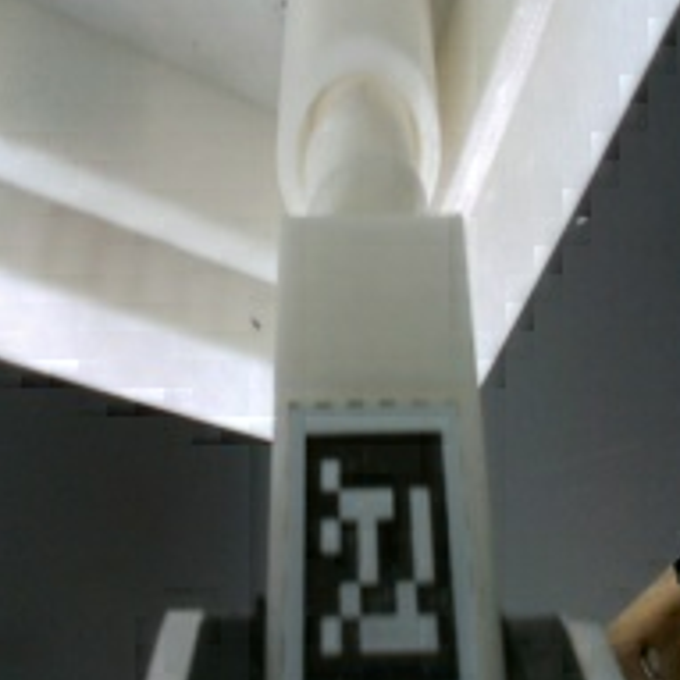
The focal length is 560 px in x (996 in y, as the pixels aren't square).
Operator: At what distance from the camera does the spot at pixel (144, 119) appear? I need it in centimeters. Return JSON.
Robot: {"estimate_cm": 12.4}
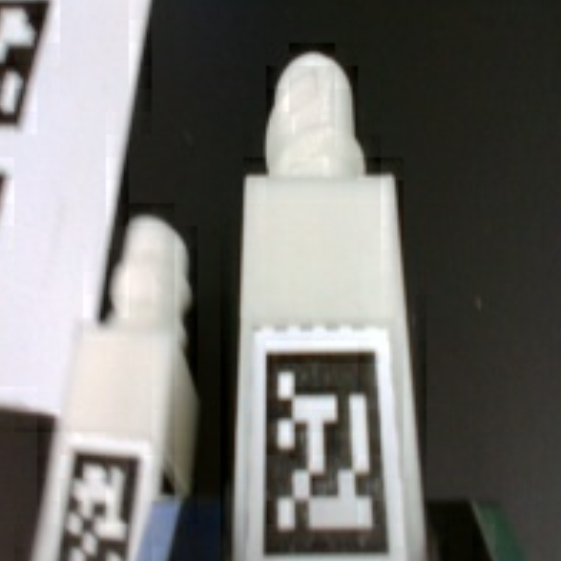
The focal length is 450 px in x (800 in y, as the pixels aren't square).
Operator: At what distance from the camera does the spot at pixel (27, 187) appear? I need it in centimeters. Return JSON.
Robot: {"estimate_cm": 19.1}
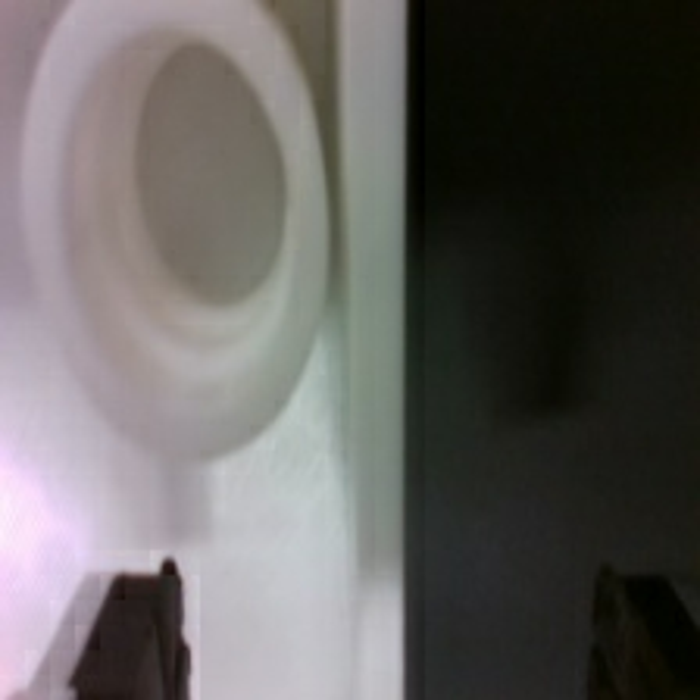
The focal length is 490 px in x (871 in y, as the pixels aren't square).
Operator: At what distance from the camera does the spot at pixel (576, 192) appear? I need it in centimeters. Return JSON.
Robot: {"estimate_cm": 8.9}
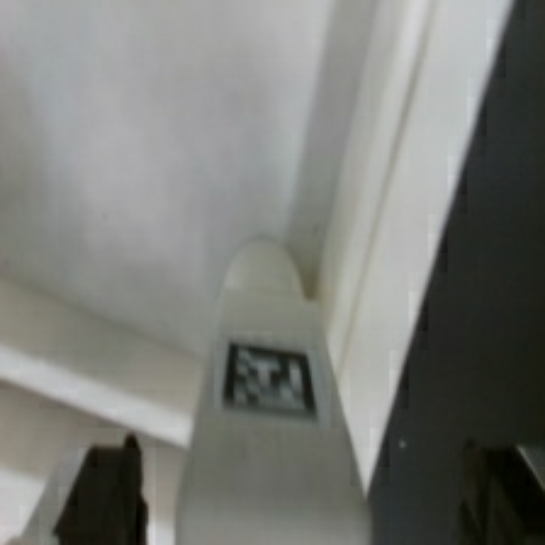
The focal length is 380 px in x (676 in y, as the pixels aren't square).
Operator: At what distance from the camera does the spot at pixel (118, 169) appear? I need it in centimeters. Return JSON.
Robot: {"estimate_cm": 14.0}
